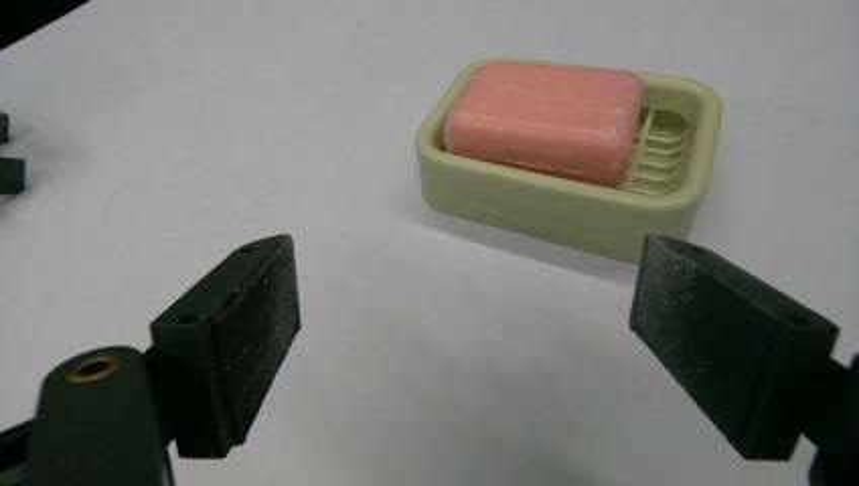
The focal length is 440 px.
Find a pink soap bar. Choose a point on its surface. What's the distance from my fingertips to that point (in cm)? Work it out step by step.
Where the fingertips would meet: at (463, 268), depth ≈ 11.2 cm
Pink soap bar: at (541, 118), depth ≈ 17.7 cm
Forward = object depth − fingertip depth = 17.7 − 11.2 = 6.5 cm
Right of the fingertips ≈ 3.7 cm
Down from the fingertips ≈ -5.7 cm
Total distance = √(forward² + right² + down²) = √(6.5² + 3.7² + (-5.7)²) = 9.4 cm
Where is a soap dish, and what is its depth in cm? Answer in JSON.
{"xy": [594, 217], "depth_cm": 17.2}
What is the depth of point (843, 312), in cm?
15.7
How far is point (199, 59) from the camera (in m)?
0.36
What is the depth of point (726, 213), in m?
0.19
